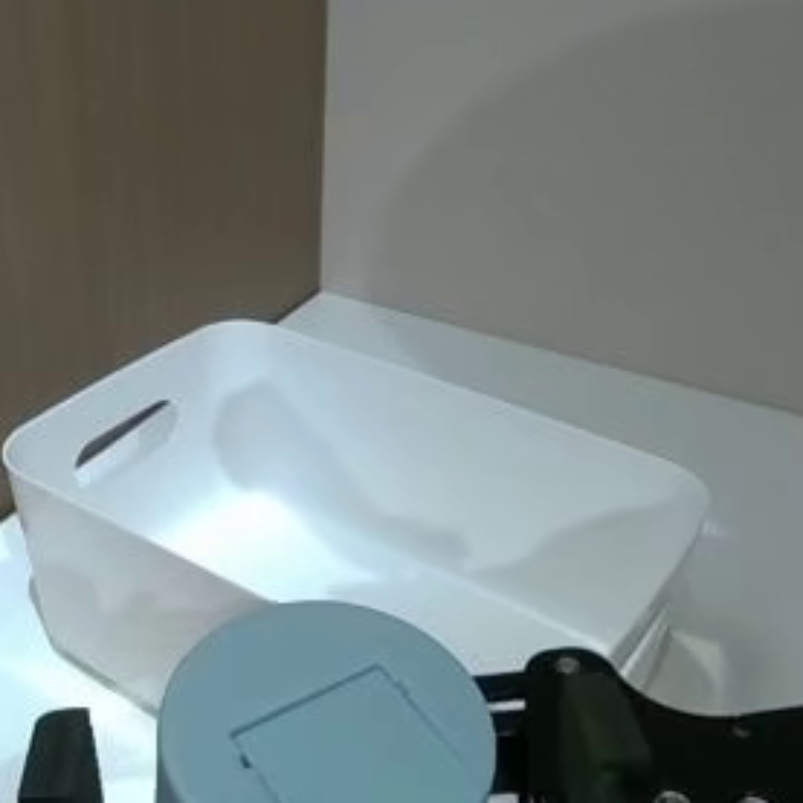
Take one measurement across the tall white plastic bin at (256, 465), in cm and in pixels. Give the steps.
Physical size ≈ 31.8 cm
Opposite edges: (22, 524), (699, 484)
Apparent size = √((699 − 22)² + (524 − 484)²) = 678 px
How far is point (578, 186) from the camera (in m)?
0.823
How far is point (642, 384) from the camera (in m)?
0.844
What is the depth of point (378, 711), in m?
0.173
